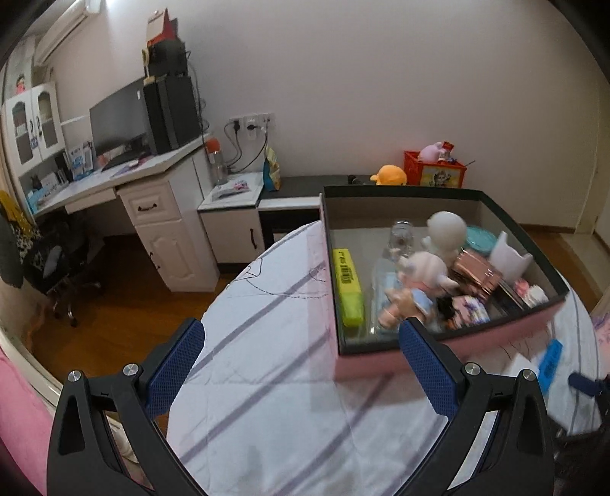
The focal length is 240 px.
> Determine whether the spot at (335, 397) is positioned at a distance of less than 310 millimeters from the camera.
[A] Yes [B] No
A
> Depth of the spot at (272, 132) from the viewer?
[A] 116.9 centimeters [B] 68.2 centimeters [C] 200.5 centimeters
A
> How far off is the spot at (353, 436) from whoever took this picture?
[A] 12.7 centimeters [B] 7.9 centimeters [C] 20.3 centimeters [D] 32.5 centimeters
A
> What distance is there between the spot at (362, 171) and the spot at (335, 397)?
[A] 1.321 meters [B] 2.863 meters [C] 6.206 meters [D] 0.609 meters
A
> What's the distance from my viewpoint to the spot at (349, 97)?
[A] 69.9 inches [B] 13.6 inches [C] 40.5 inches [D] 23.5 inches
C
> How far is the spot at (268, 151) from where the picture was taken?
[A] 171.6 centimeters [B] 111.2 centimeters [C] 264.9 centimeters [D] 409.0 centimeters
B
